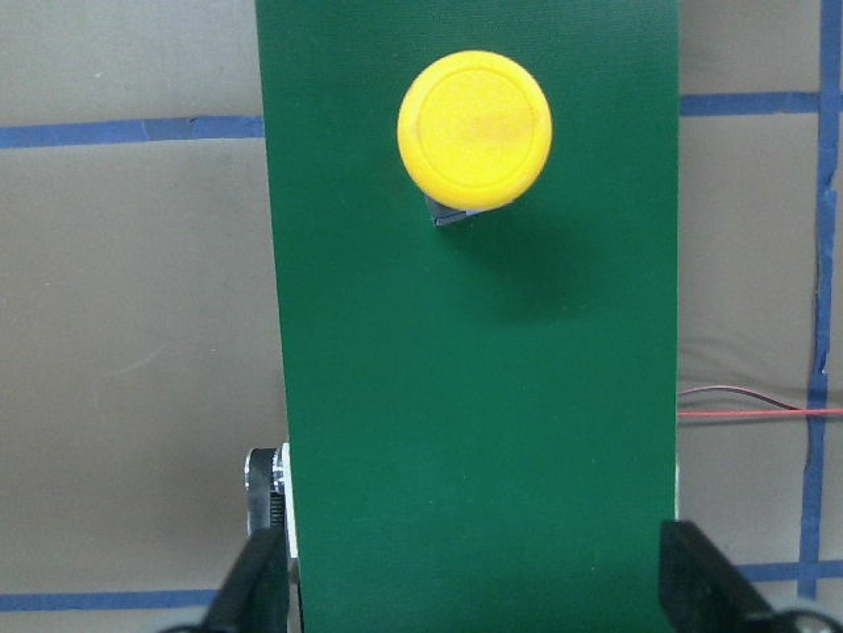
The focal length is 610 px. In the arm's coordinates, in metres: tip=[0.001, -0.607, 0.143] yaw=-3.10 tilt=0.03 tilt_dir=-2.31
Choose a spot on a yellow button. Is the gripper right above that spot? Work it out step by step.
Yellow button: at (476, 128)
Going straight down, the gripper lands at: (452, 449)
Offset right in the image ≈ 0.003 m
Offset up in the image ≈ 0.104 m
Image right, in the arm's axes = (cos(yaw), sin(yaw)) = (cos(-3.10), sin(-3.10)) = (-0.999, -0.042)
Image up, in the arm's axes = (-sin(yaw), cos(yaw)) = (0.042, -0.999)
Move = offset right × image right + offset up × image up = 0.003 × (-0.999, -0.042) + 0.104 × (0.042, -0.999) = (0.001, -0.104) m
Goal = tip + move = (0.001, -0.607) + (0.001, -0.104) = (0.002, -0.711) m
Distance to move = √(0.001² + (-0.104)²) = 0.104 m
Lined up (within 0.02 m)? 0.104 ≥ 0.02, so no
